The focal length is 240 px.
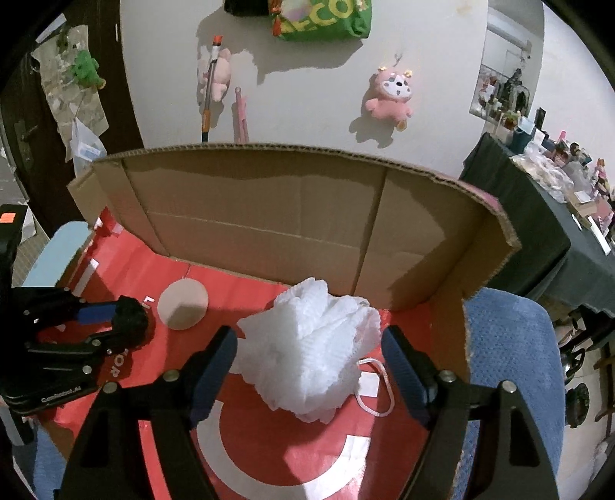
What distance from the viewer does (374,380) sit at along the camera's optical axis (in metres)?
0.17

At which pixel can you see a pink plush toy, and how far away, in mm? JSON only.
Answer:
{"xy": [390, 96], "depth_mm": 633}

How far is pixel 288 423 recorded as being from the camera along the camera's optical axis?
5.93 inches

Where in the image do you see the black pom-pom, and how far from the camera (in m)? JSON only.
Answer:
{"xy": [133, 321], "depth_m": 0.159}

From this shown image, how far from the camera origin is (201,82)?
70.2cm

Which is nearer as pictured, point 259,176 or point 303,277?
point 259,176

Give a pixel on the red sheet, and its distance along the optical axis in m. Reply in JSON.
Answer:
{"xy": [269, 435], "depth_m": 0.144}

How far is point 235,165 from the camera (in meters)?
0.13

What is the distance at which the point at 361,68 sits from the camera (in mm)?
643

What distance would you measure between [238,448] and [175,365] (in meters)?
0.09

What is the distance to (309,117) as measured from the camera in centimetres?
86.3

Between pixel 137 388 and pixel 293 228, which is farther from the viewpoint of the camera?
pixel 293 228

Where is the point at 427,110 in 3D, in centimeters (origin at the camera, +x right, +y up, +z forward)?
(47.9, 62.5, 70.1)

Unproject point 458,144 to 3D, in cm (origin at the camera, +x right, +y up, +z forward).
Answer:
(64.9, 52.8, 76.1)

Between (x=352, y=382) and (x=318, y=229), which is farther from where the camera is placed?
(x=318, y=229)

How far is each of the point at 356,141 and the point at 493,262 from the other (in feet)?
3.20

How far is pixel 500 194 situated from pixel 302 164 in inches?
32.72

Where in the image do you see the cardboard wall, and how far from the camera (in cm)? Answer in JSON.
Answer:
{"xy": [269, 215], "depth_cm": 15.9}

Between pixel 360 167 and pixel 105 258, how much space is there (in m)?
0.28

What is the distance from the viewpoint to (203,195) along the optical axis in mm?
157

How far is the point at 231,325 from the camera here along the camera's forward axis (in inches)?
7.76

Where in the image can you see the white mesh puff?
[311,346]
